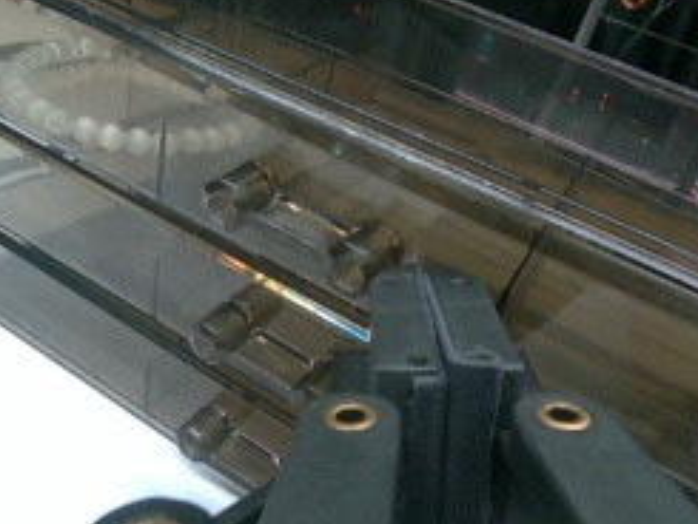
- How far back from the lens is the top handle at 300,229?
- It's roughly 11.8 cm from the lens.
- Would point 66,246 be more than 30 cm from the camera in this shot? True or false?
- False
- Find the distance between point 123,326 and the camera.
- Depth: 15.7 cm.
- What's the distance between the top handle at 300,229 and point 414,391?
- About 5.2 cm apart.
